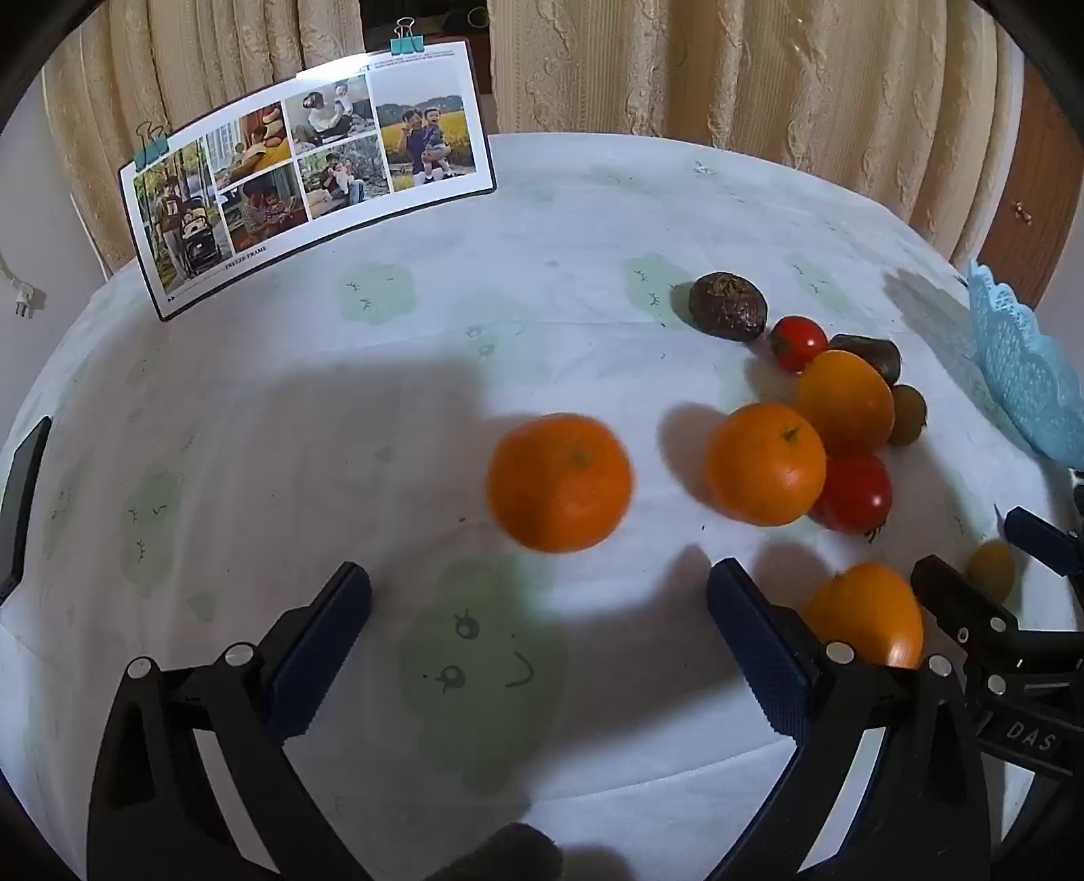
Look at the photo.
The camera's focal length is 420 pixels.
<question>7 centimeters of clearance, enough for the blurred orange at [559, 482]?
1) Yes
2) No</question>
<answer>1</answer>
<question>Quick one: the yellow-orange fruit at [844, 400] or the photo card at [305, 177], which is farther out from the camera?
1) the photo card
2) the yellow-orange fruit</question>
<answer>1</answer>
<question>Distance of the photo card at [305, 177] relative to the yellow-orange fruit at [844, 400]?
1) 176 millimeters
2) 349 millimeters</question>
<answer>2</answer>
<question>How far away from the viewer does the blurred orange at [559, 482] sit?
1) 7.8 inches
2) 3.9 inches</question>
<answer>2</answer>
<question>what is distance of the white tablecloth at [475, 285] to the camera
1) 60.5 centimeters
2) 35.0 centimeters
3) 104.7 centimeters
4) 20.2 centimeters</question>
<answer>4</answer>
